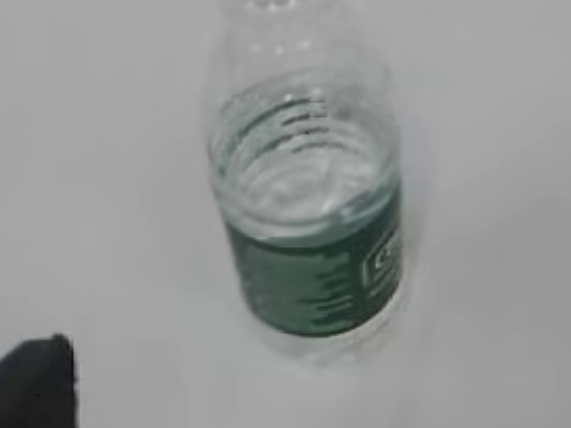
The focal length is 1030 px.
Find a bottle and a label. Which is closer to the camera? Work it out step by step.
Bottle: at (303, 126), depth ≈ 29.3 cm
Label: at (315, 290), depth ≈ 32.8 cm
Depths: 29.3 < 32.8
Closer to the camera: bottle
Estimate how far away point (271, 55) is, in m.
0.278
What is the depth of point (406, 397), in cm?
35.9
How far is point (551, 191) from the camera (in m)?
0.412
